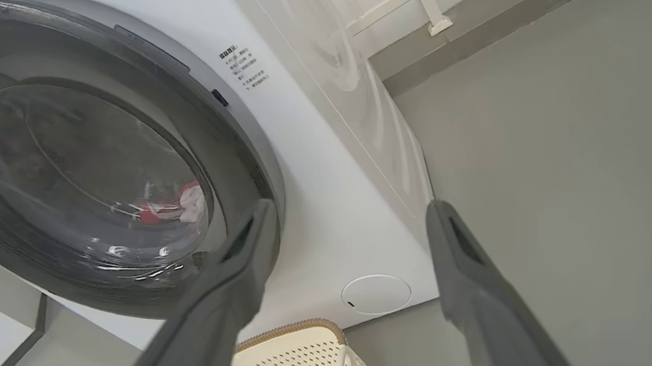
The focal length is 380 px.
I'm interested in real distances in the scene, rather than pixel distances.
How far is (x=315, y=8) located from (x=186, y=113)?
0.989ft

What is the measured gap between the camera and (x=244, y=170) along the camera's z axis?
39.8 centimetres

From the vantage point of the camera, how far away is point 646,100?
0.620 meters

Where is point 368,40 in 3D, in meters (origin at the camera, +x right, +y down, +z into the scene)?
(0.138, -0.462, 1.219)

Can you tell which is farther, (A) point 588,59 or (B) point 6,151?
(A) point 588,59

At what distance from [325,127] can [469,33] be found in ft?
2.706

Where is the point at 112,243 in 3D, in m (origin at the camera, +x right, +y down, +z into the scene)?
(-0.321, 0.091, 0.598)

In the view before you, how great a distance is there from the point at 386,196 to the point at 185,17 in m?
0.299

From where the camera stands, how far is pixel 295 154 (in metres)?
0.439

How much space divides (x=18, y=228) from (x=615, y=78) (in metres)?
1.021

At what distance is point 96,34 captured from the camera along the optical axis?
1.048 feet

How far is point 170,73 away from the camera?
33.5 centimetres

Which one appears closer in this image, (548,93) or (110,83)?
(110,83)

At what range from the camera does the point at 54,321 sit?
151.9 cm

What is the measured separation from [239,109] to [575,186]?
1.775 feet

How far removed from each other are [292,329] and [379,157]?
292mm

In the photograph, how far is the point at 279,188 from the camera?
43.8cm

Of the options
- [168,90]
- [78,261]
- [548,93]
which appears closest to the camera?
[168,90]

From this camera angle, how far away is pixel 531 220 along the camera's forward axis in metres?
0.617

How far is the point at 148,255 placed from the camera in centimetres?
59.4

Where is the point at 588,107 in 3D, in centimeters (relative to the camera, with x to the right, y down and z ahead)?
(48.9, -13.9, 68.9)

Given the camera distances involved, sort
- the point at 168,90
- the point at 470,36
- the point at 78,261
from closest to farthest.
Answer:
the point at 168,90 → the point at 78,261 → the point at 470,36

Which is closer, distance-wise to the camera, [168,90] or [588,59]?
[168,90]
